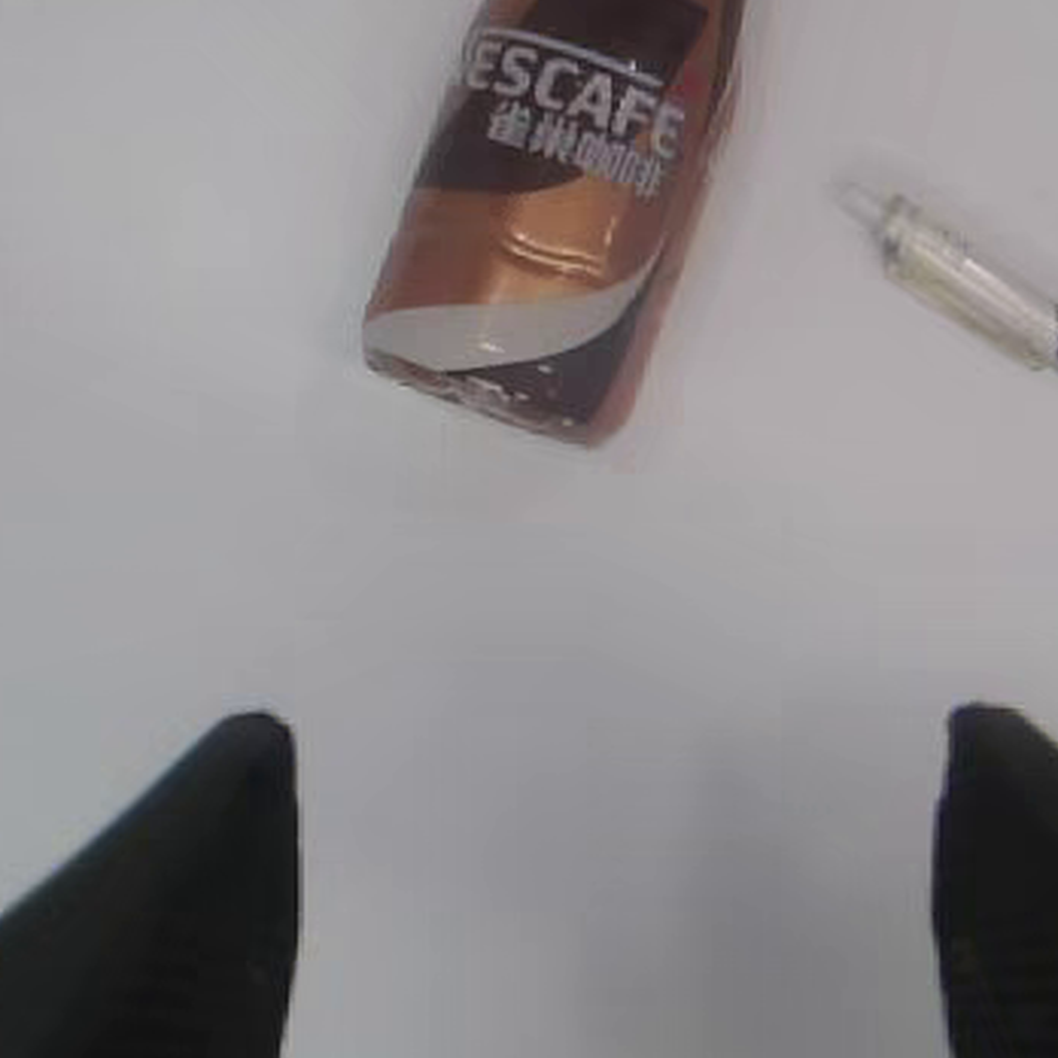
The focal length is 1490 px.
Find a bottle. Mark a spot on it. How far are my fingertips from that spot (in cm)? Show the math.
Where the fingertips would meet: at (617, 816), depth ≈ 12.0 cm
Bottle: at (563, 177), depth ≈ 28.3 cm
Forward = object depth - fingertip depth = 28.3 - 12.0 = 16.3 cm
Right of the fingertips ≈ -0.7 cm
Down from the fingertips ≈ -7.8 cm
Straight-line distance = √(forward² + right² + down²) = √(16.3² + (-0.7)² + (-7.8)²) = 18.1 cm
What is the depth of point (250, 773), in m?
0.105
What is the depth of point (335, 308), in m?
0.344
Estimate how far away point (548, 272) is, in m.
0.283
